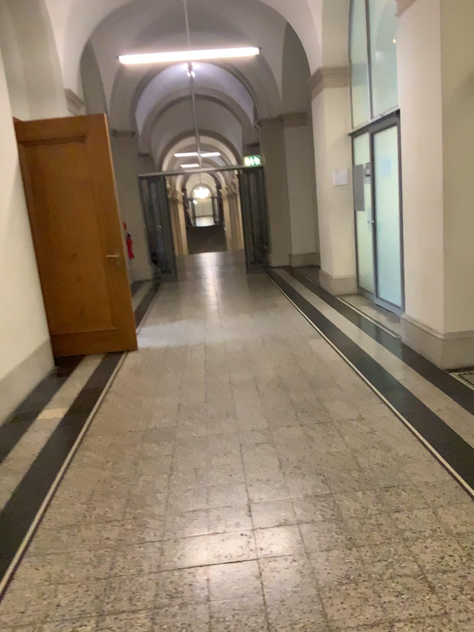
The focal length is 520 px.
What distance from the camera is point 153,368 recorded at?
15.7 feet

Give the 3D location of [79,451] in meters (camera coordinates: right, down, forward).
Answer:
(-0.98, 0.85, 3.22)

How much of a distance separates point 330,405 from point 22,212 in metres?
3.22

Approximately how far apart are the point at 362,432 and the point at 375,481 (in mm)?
562

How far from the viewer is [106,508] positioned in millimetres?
2582

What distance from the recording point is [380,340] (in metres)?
4.91

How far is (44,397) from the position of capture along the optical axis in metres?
4.24

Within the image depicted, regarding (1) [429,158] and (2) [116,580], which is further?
(1) [429,158]

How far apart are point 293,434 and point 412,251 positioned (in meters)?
2.04

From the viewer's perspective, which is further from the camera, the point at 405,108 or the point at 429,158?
the point at 405,108

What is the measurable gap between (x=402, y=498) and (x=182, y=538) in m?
1.02

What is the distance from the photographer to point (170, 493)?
2656mm

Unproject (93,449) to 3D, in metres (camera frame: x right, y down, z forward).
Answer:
(-0.89, 0.83, 3.24)

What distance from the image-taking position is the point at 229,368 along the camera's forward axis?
4.59 m

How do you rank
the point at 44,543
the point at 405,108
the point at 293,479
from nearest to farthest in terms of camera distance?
1. the point at 44,543
2. the point at 293,479
3. the point at 405,108

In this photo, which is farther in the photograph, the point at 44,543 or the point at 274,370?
the point at 274,370

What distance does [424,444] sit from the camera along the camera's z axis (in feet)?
9.59

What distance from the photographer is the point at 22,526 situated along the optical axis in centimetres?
249

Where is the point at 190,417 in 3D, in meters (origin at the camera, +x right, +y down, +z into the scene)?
(-0.33, 0.71, 3.61)

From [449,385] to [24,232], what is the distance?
3750 mm

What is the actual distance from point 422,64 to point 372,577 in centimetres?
359

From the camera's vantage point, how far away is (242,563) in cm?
211

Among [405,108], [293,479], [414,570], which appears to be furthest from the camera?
[405,108]
